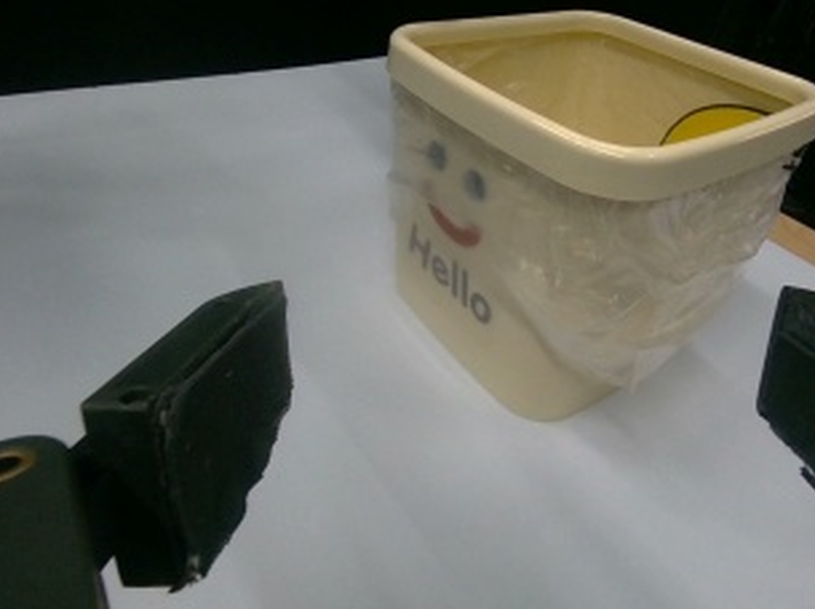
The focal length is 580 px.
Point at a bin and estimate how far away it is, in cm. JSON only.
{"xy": [583, 196], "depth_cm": 20.0}
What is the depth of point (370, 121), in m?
0.53
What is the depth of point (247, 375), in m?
0.08
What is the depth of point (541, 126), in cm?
20.1
